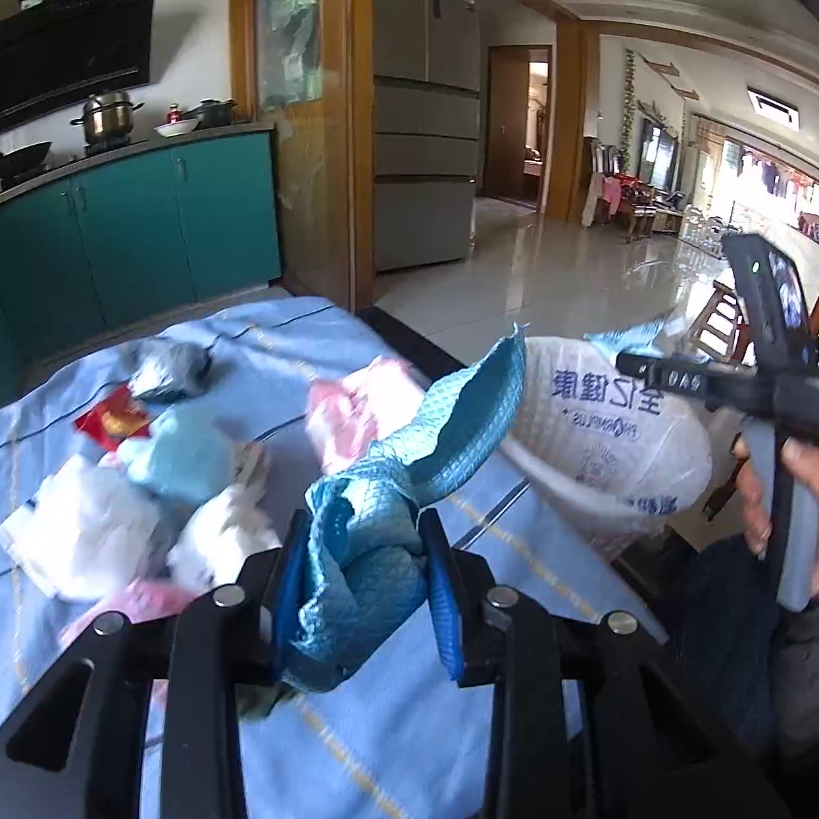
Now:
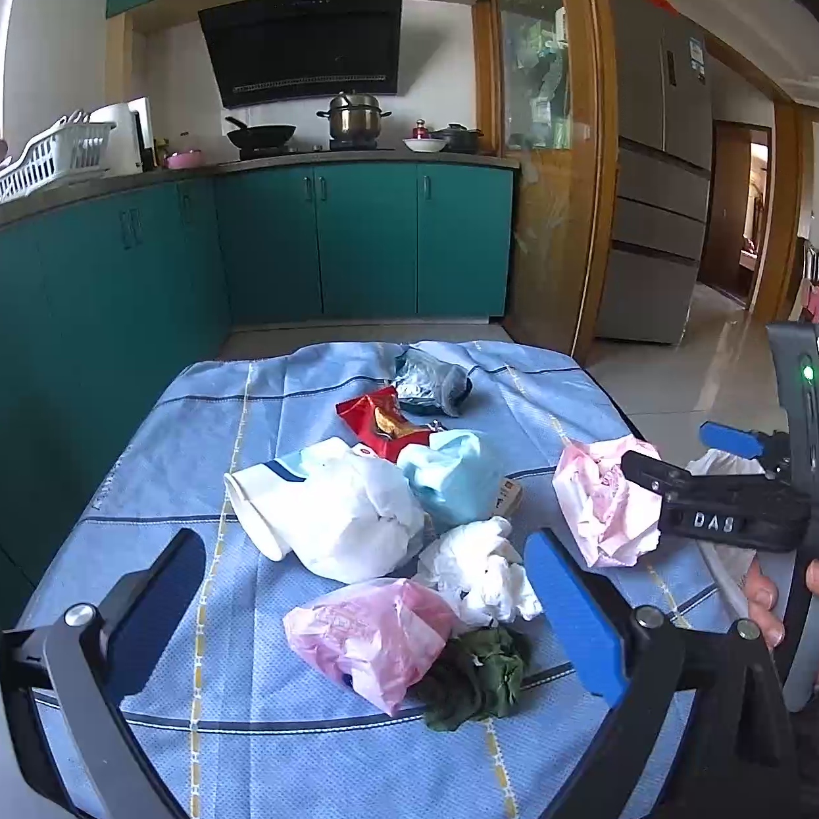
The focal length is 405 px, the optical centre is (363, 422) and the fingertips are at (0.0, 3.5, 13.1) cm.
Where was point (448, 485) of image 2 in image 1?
[157, 471]
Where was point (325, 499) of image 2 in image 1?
[53, 523]
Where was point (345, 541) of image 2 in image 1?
[78, 558]
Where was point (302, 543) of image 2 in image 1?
[54, 572]
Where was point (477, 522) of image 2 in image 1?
[213, 498]
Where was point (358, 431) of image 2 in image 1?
[101, 441]
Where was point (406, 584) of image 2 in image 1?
[136, 586]
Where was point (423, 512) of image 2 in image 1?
[155, 505]
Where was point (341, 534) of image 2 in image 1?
[74, 552]
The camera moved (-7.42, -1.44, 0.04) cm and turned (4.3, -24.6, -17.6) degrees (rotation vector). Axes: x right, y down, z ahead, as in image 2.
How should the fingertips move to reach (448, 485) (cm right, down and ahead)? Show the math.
Same point in image 1: (157, 471)
Lens distortion: too large to triangulate
Depth ≈ 22.2 cm
Right of the camera = (x − centre x) × depth / focal length = (448 − 363) × 22.2 / 405 = 4.7 cm
Down from the camera = (y − centre y) × depth / focal length = (485 − 422) × 22.2 / 405 = 3.5 cm
From the fingertips = (right, down, depth) − fingertips = (4.7, 3.5, 22.2) − (0.0, 3.5, 13.1) = (4.7, 0.0, 9.1) cm
If I closed now, would that point be between the fingertips? no
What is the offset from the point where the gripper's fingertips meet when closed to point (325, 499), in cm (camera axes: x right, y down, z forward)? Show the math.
Same point in image 1: (53, 523)
Lens distortion: too large to triangulate
Depth ≈ 22.0 cm
Right of the camera = (x − centre x) × depth / focal length = (325 − 363) × 22.0 / 405 = -2.1 cm
Down from the camera = (y − centre y) × depth / focal length = (499 − 422) × 22.0 / 405 = 4.2 cm
From the fingertips = (right, down, depth) − fingertips = (-2.1, 4.2, 22.0) − (0.0, 3.5, 13.1) = (-2.1, 0.7, 8.9) cm
If I closed now, would that point be between the fingertips? no
